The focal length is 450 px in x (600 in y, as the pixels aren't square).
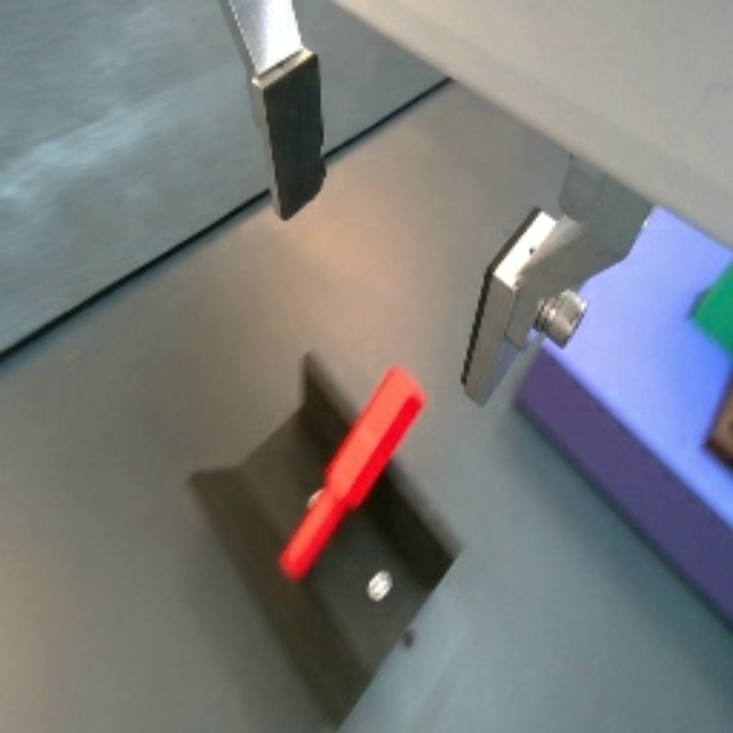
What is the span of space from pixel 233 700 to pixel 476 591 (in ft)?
0.47

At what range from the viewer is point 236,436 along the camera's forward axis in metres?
0.29

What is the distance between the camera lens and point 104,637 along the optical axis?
231 mm

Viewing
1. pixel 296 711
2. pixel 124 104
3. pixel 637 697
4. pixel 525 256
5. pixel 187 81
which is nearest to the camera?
pixel 525 256

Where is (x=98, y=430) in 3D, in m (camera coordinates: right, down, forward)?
(-0.164, 0.031, 0.280)

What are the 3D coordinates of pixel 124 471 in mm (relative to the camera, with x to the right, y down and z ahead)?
(-143, 48, 271)

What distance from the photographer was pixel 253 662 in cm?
23.5

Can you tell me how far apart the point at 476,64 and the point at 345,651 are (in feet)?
0.72

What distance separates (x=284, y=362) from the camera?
32.0cm

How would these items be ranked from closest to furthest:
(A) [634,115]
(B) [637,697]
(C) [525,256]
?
(A) [634,115], (C) [525,256], (B) [637,697]

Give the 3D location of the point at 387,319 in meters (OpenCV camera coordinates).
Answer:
(0.023, -0.027, 0.349)

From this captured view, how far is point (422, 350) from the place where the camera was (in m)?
0.34

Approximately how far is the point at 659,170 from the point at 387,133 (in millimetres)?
428

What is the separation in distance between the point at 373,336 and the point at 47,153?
243 mm

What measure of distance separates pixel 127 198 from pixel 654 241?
0.40 m

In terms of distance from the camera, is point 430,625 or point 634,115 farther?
point 430,625

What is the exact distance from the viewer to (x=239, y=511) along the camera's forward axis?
244 mm

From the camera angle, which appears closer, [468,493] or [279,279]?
[468,493]

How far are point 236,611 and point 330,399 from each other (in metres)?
0.10

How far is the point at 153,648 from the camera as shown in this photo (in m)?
0.23

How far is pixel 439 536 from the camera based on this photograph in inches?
8.94

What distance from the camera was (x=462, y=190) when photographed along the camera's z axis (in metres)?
0.43

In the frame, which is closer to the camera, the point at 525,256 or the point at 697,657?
the point at 525,256
